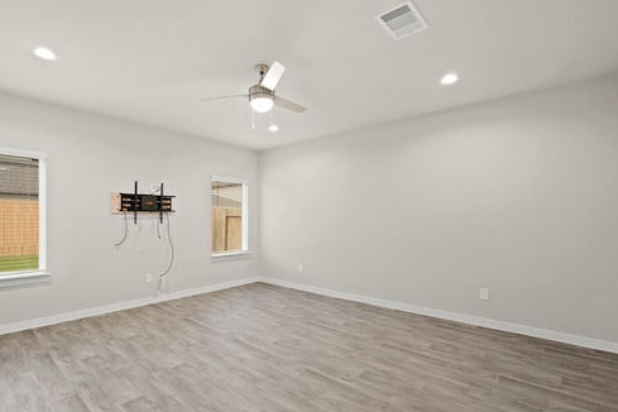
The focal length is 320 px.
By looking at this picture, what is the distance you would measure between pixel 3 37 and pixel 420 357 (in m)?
4.38

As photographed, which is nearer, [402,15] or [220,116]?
[402,15]

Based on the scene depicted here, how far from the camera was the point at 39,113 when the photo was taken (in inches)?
132

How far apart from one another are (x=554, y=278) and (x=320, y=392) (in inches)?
112

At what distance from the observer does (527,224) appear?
377 centimetres

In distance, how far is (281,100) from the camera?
9.39 ft

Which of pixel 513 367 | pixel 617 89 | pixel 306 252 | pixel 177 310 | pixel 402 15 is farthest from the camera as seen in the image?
pixel 306 252

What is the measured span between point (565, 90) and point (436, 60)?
5.49 ft

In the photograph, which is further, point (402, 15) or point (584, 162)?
point (584, 162)

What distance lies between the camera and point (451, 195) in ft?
13.9

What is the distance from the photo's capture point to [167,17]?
2119 mm

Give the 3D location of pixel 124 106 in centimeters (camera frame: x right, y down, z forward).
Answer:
(-230, -122, 367)

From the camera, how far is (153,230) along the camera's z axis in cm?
443

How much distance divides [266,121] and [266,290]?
9.31ft

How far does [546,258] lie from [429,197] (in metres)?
1.36

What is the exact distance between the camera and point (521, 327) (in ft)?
12.3

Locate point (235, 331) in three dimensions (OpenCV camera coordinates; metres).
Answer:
(-0.84, 1.41, 3.41)

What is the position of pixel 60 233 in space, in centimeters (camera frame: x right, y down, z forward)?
(-304, 33, 348)

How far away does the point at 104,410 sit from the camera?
190 centimetres

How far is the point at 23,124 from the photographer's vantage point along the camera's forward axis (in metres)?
3.23

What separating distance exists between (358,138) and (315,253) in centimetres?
200

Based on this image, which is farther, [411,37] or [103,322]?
[103,322]

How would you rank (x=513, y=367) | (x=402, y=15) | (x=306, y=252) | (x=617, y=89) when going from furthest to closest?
(x=306, y=252) > (x=617, y=89) > (x=513, y=367) > (x=402, y=15)
